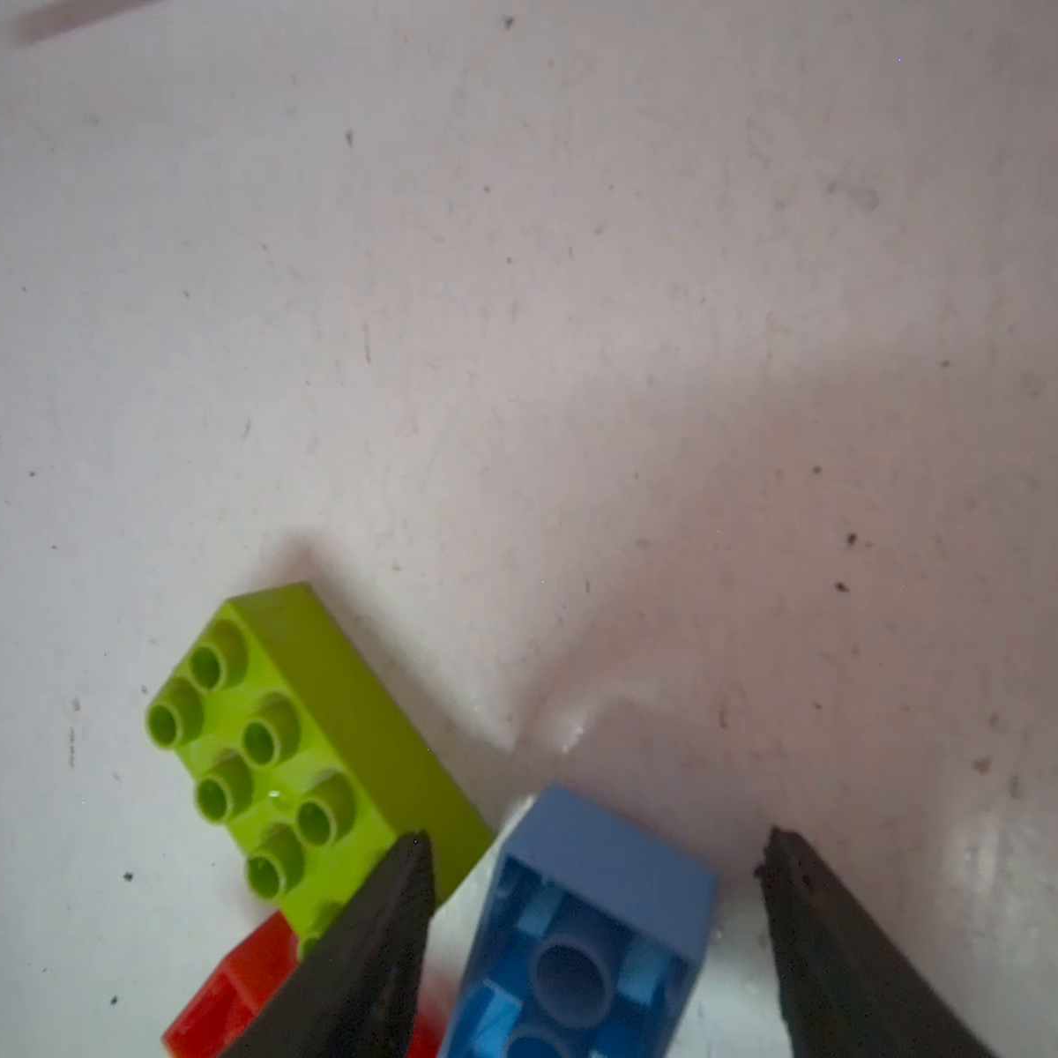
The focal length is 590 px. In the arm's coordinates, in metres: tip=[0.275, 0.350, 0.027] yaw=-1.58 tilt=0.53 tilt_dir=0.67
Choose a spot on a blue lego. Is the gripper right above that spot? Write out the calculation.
Blue lego: pixel (634, 949)
Going straight down, the gripper lands at: (584, 863)
Offset right in the image ~ 0.009 m
Offset up in the image ~ -0.009 m
Image right, in the arm's axes = (cos(yaw), sin(yaw)) = (cos(-1.58), sin(-1.58)) = (-0.009, -1.000)
Image up, in the arm's axes = (-sin(yaw), cos(yaw)) = (1.000, -0.009)
Move = offset right * image right + offset up * image up = 0.009 * (-0.009, -1.000) + (-0.009) * (1.000, -0.009) = (-0.009, -0.009) m
Target = tip + move = (0.275, 0.350) + (-0.009, -0.009) = (0.266, 0.341) m
Length of the move = sqrt((-0.009)**2 + (-0.009)**2) = 0.013 m
Lined up (within 0.02 m)? 0.013 < 0.02, so yes
